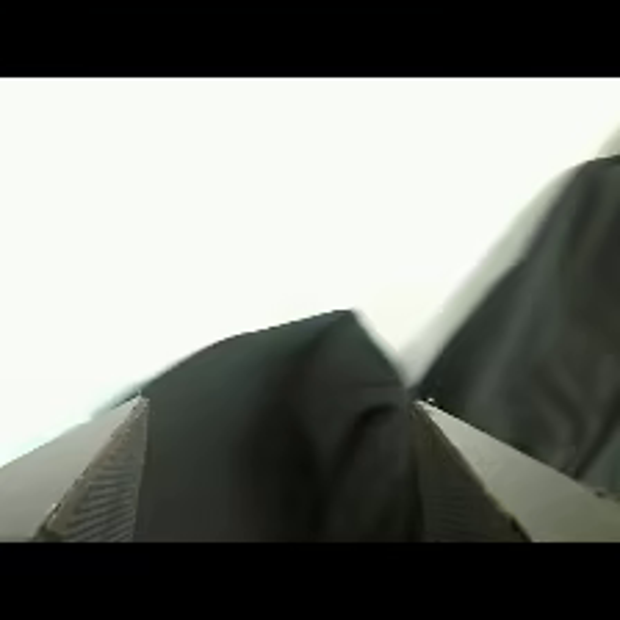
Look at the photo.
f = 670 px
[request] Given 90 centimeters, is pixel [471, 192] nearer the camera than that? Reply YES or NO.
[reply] YES
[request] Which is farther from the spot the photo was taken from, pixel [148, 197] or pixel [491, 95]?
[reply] pixel [491, 95]
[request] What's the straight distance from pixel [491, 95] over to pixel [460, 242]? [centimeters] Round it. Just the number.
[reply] 8
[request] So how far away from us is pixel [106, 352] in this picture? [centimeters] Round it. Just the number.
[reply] 27
